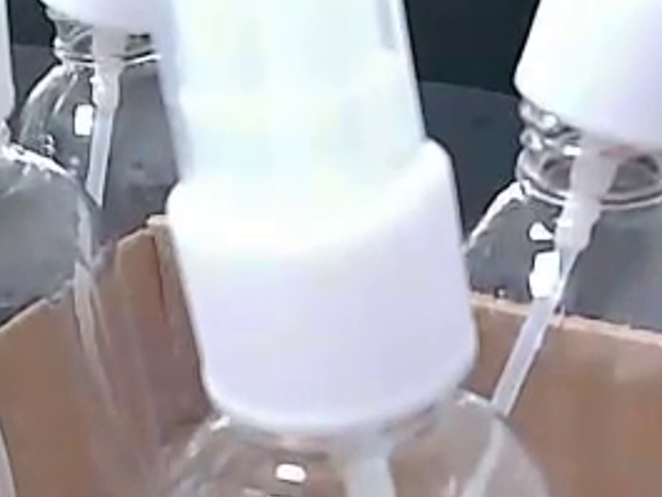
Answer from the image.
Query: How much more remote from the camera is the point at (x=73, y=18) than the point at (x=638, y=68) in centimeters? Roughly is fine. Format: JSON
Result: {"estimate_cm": 5}
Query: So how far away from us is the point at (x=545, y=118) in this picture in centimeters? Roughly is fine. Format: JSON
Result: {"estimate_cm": 13}
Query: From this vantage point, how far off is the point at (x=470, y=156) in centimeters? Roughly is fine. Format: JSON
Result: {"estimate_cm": 37}
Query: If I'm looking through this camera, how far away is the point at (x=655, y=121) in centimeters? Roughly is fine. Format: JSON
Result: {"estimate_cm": 12}
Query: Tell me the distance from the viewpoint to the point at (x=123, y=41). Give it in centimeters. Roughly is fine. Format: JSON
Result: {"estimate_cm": 18}
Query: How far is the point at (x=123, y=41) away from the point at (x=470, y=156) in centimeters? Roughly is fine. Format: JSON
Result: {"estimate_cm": 21}
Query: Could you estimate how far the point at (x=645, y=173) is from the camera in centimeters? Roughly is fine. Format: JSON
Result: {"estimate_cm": 13}
